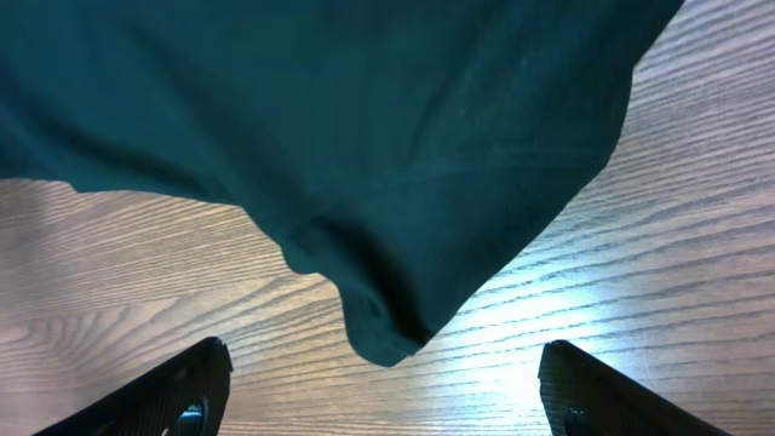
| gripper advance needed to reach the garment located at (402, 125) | 0.13 m |
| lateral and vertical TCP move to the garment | right by 0.01 m / up by 0.03 m |
